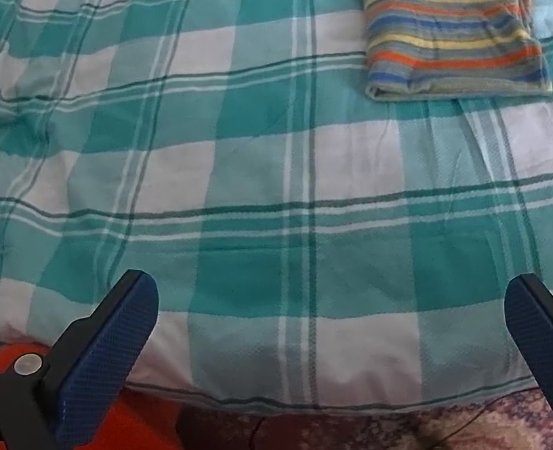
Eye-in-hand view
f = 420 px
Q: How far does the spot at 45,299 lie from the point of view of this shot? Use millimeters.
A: It's roughly 344 mm from the lens.
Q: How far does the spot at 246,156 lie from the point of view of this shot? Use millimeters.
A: It's roughly 374 mm from the lens.
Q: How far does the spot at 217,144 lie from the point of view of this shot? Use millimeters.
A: It's roughly 387 mm from the lens.
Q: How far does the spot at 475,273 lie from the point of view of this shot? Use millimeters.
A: It's roughly 278 mm from the lens.
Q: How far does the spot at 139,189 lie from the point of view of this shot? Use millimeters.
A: It's roughly 390 mm from the lens.
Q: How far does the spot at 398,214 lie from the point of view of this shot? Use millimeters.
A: It's roughly 314 mm from the lens.
